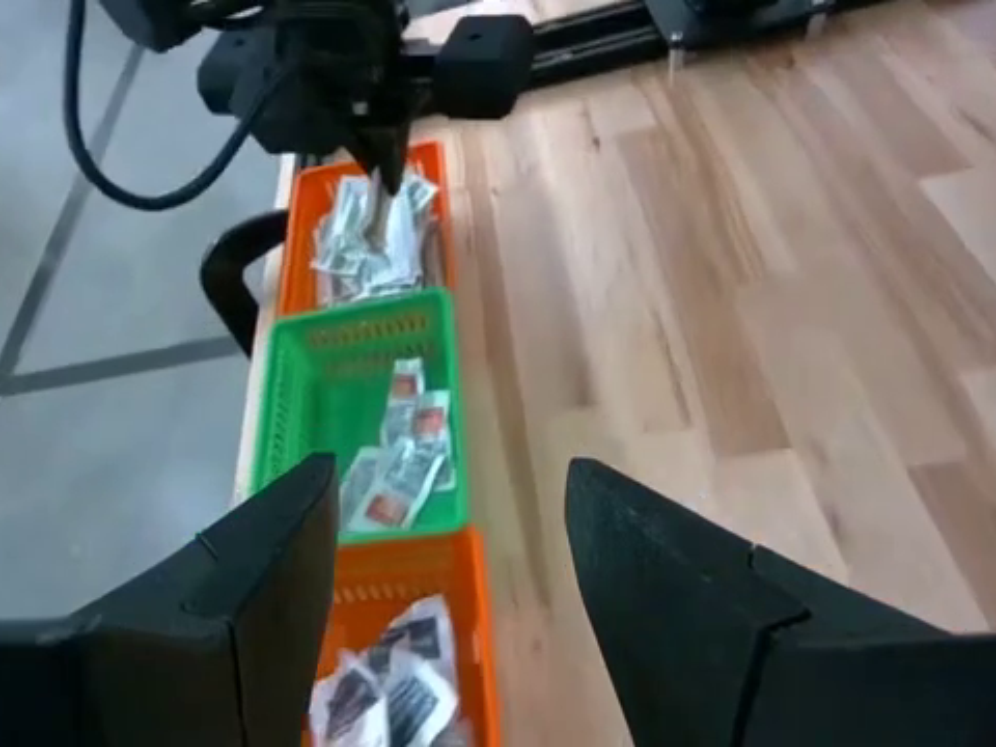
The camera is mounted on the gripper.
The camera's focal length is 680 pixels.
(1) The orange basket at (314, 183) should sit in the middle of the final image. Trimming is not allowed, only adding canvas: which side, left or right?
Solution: left
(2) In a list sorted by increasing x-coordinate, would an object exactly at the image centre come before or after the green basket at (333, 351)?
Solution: after
